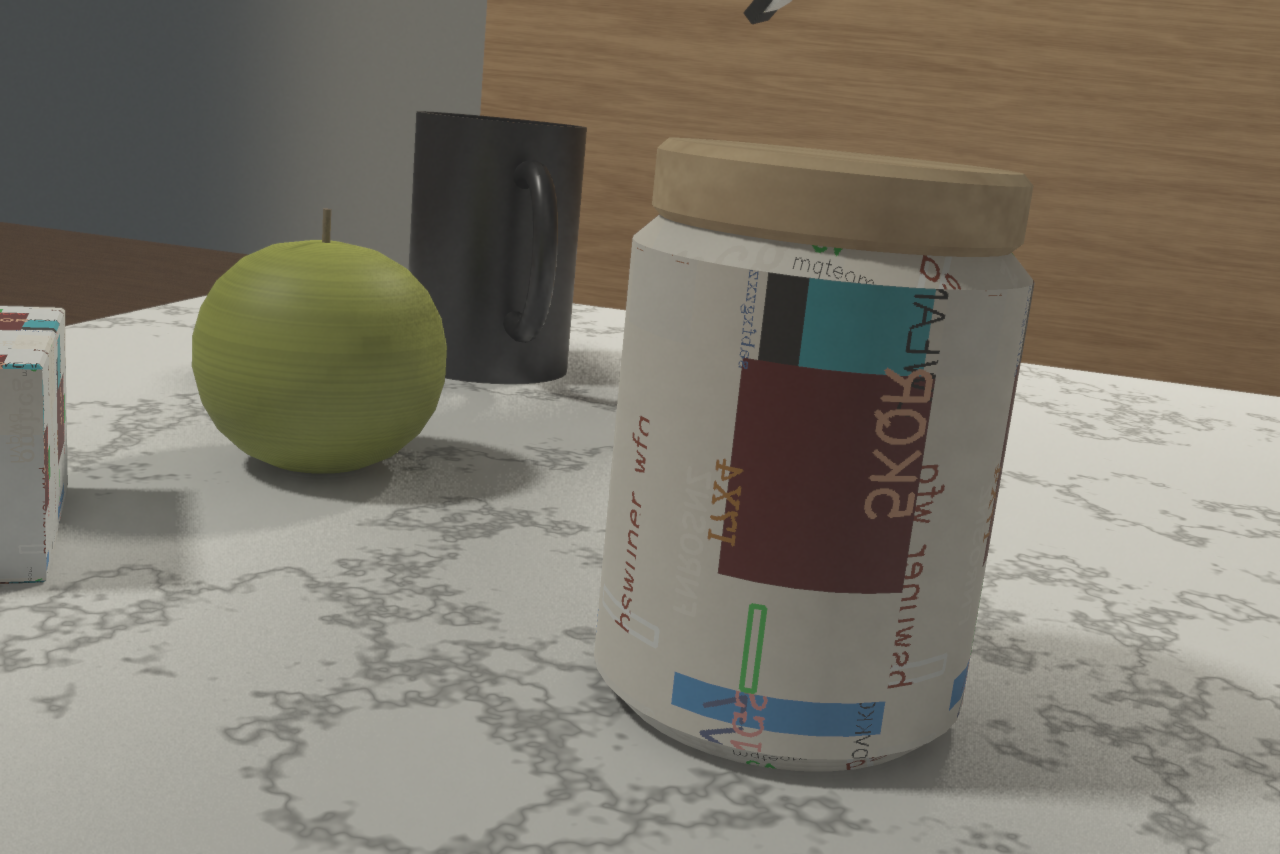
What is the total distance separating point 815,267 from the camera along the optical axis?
0.720 feet

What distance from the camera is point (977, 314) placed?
0.23 meters

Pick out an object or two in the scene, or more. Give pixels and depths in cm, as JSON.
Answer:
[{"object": "mug", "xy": [495, 241], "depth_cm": 53.0}]

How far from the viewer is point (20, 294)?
4.18 m

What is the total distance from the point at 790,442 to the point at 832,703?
0.167ft

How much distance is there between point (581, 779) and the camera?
23.6 cm

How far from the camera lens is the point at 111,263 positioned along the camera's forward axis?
497.2 cm

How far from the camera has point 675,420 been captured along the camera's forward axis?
0.24 metres

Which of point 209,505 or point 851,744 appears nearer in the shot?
point 851,744

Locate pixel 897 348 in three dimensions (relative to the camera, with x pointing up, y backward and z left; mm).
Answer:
(14, -221, -45)

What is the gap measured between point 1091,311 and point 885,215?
0.84m

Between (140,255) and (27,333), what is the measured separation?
5.32 meters

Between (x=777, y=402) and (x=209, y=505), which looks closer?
(x=777, y=402)

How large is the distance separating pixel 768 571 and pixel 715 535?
1.2 centimetres

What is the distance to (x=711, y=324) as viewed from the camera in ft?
0.75

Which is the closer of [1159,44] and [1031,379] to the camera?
[1031,379]

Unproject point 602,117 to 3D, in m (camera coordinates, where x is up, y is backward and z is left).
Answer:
(0.255, -1.049, 0.031)

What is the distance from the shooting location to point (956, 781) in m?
0.25
